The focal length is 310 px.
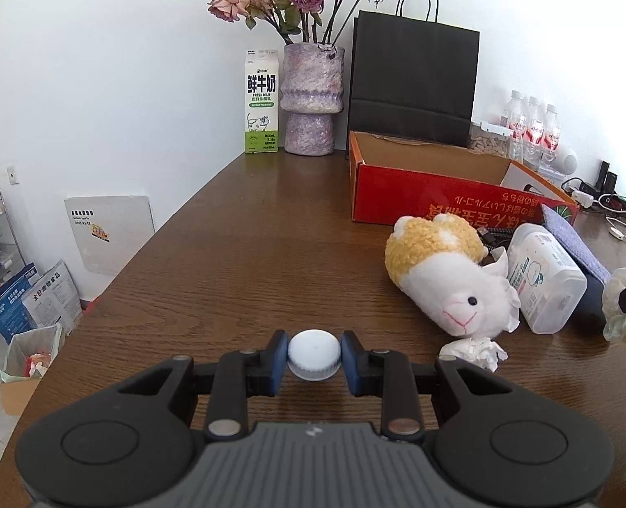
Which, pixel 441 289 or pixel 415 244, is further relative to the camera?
pixel 415 244

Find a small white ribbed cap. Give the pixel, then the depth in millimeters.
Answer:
(313, 356), 125 millimeters

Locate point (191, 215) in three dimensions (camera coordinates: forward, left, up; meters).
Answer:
(0.362, 0.153, 0.049)

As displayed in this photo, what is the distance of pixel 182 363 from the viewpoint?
0.087 m

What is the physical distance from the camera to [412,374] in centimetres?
8.4

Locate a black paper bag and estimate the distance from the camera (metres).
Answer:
[412,82], 0.520 metres

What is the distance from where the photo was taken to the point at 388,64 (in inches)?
20.01

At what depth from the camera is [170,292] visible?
0.777 ft

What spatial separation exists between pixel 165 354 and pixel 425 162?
0.513m

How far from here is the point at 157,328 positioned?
0.202 metres

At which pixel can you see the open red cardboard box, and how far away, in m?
(420, 193), 0.325 m

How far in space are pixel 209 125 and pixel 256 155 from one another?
0.206 metres

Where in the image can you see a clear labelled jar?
(544, 280)

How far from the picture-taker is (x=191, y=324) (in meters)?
0.210

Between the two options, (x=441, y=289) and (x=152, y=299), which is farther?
(x=152, y=299)

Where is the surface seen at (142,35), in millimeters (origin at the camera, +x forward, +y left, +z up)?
(570, 458, 591)

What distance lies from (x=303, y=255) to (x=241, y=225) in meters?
0.095

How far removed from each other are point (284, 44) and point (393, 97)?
289 mm

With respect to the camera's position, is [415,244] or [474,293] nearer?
[474,293]

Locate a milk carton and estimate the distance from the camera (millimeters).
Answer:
(261, 102), 581 millimeters

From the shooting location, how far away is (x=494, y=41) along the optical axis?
1.678 ft

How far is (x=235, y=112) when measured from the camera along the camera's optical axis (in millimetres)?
685
